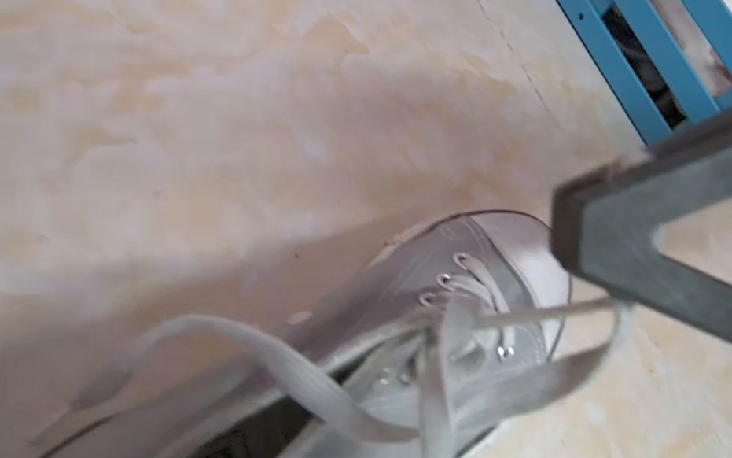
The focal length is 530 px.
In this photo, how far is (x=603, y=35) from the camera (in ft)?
1.523

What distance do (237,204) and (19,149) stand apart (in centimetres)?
7.6

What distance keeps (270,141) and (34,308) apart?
0.117 m

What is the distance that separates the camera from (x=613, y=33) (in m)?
0.467

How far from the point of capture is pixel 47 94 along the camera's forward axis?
210 millimetres

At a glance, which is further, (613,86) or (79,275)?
(613,86)

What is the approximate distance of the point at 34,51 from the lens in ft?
0.709

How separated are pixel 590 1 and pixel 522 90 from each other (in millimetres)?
149

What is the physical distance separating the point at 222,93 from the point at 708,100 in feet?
1.219

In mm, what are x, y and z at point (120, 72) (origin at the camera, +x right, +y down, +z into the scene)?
(-100, -60, 231)

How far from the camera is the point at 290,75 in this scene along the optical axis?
27.8 centimetres

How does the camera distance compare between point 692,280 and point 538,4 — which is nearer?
point 692,280

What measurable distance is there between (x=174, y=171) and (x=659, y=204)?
18.2 centimetres

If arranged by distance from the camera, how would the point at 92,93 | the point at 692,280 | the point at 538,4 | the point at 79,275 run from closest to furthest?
the point at 692,280 < the point at 79,275 < the point at 92,93 < the point at 538,4

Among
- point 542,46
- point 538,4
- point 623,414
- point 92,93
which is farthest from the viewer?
point 538,4

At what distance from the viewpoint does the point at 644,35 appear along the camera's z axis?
43.9cm

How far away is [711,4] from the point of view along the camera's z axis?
39.7 cm

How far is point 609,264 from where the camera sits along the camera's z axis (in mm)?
100

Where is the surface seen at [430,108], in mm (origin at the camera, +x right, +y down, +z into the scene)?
(40, -67, 323)

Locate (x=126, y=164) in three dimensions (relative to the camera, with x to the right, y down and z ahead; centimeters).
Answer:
(-9.1, -2.2, 21.2)

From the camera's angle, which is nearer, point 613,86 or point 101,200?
point 101,200

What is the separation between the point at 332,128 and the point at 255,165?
0.168ft

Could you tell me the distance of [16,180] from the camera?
0.625 ft
